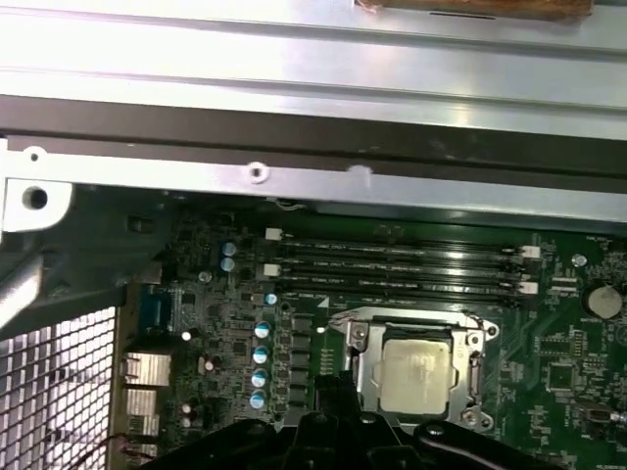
Distance from camera to the socket @ (416,330): does it exceed 18 cm? Answer yes or no.
Answer: yes
Let me know the depth of the point at (421,91).
Answer: 26.3 cm
Which sits in front relative to the camera, the point at (112,430) or the point at (568,39)?
Answer: the point at (112,430)
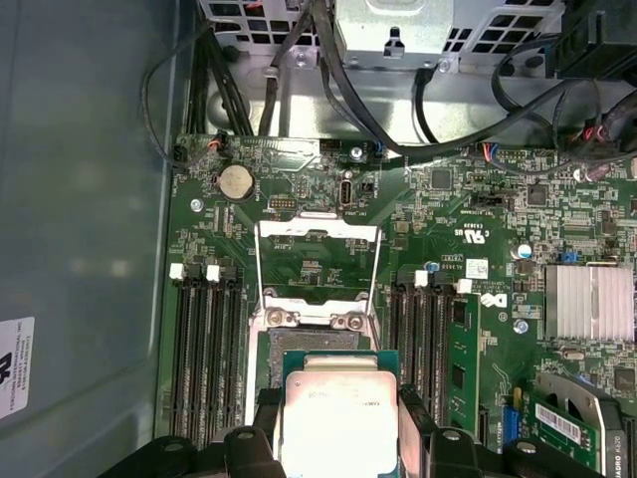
Distance from camera to the point at (209,144): does it exceed 30 cm? Answer yes or no.
Answer: no
Let me know the depth of the square chip @ (338,409).
Answer: 14.4 cm
Which sits in front relative to the camera, the point at (432,449) or the point at (485,281)?
Answer: the point at (432,449)
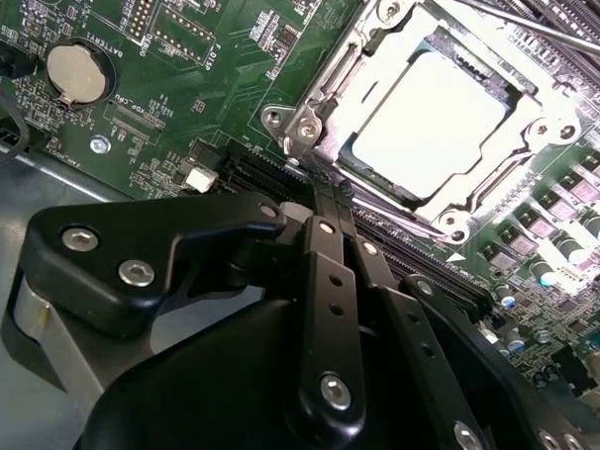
Distance from camera to the coin battery @ (76,72): does it exceed 6 cm? Answer yes or no.
Answer: yes
Let me know the depth of the silvery cpu cover @ (367,49).
Answer: 12.9 cm
Which sits in front relative to the camera, the point at (161,227) or the thin metal locking lever @ (532,25)?
Answer: the point at (161,227)
